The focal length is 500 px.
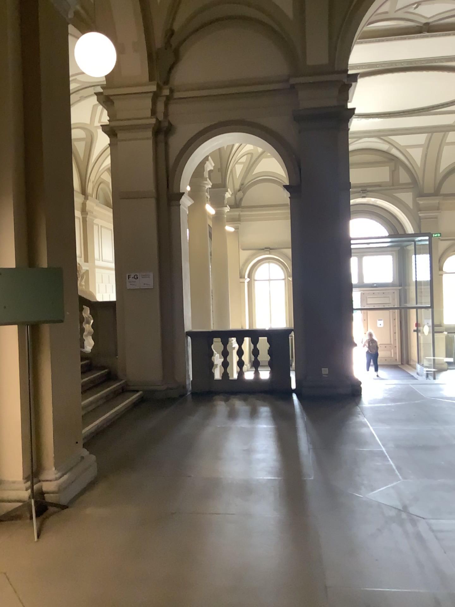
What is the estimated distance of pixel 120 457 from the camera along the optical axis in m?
4.78

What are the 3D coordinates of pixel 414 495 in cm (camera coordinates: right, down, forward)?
(140, 148, 376)

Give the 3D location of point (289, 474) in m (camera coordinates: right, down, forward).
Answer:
(0.53, 1.50, 4.25)

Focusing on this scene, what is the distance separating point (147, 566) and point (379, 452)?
259cm

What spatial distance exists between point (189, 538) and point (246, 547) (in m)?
0.38

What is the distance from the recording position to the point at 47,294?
363 centimetres

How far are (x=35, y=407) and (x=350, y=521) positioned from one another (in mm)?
2388

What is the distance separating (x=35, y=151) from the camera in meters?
3.88

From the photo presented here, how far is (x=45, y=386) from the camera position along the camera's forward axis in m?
3.77

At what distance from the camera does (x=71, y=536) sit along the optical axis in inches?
129

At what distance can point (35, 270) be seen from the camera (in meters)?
3.66

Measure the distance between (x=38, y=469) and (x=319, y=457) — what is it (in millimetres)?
2427

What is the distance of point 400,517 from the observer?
3.43 m

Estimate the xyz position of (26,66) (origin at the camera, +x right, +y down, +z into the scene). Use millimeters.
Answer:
(-1523, -1750, 3828)

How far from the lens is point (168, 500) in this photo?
3807 millimetres

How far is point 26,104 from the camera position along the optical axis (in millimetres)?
3826
